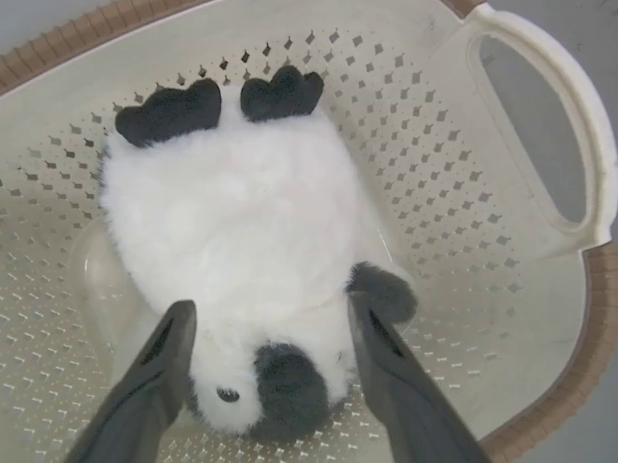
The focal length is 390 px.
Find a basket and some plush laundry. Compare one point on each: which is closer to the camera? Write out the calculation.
Basket: at (601, 303), depth ≈ 16.5 cm
Plush laundry: at (232, 208), depth ≈ 19.5 cm
Comparison: 16.5 < 19.5
Closer: basket
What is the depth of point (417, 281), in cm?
30.1
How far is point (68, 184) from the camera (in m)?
0.249
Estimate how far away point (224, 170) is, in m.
0.195
